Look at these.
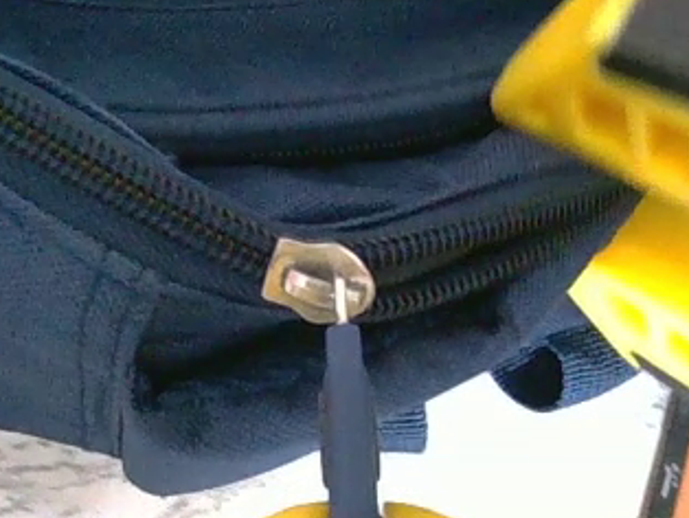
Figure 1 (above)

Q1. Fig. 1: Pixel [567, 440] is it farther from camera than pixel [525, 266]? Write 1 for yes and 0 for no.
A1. 1

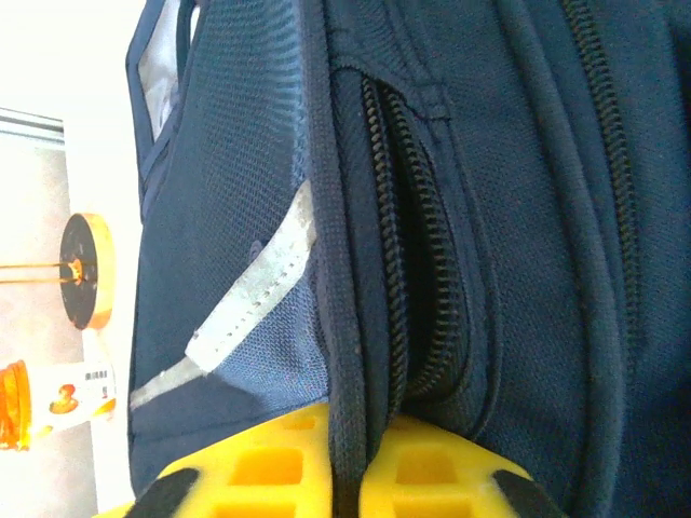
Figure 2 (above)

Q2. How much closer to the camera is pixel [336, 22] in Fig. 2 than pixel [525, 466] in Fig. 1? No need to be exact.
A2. 13cm

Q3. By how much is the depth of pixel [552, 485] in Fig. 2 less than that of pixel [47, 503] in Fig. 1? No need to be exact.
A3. 8cm

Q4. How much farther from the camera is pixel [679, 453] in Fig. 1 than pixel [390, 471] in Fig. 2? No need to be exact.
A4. 14cm

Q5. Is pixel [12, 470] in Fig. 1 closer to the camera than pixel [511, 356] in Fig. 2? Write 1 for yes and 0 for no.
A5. 0

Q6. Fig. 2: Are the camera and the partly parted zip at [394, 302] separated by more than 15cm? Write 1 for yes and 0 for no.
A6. 0

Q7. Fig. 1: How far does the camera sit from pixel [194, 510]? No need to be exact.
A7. 17cm

